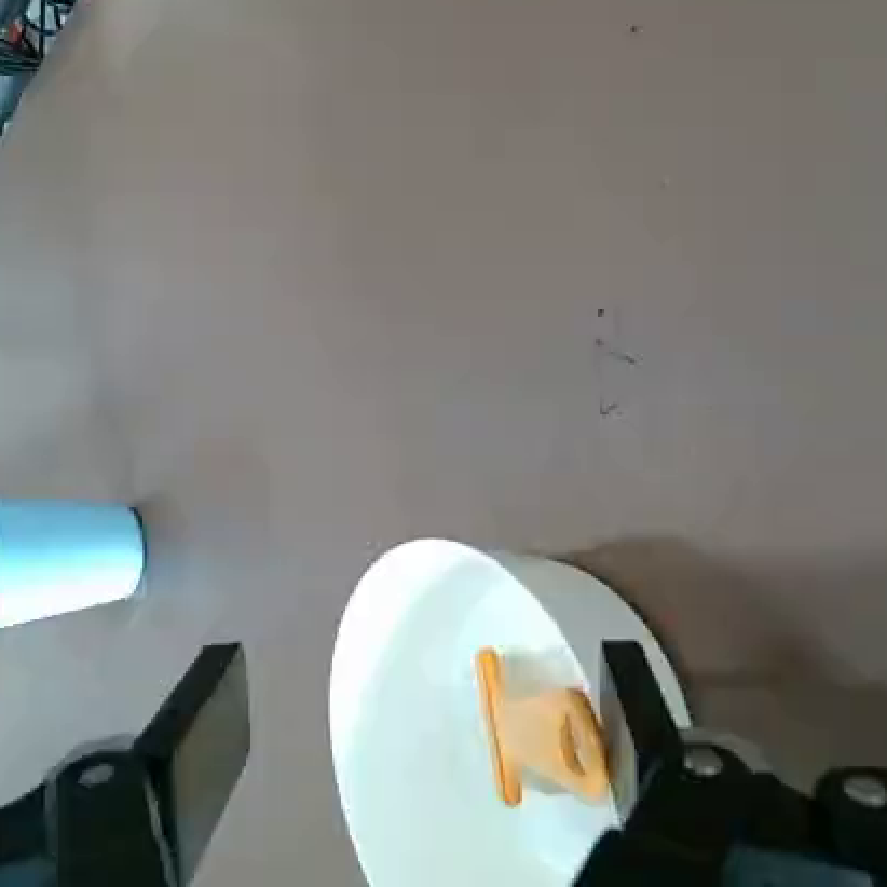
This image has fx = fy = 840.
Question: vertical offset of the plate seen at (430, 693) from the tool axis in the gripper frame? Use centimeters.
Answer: 6.2 cm down.

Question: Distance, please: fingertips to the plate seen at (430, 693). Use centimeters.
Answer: Roughly 12.3 cm.

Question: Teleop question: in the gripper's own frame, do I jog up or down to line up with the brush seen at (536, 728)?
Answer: Down.

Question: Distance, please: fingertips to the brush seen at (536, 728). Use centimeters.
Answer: Roughly 8.8 cm.

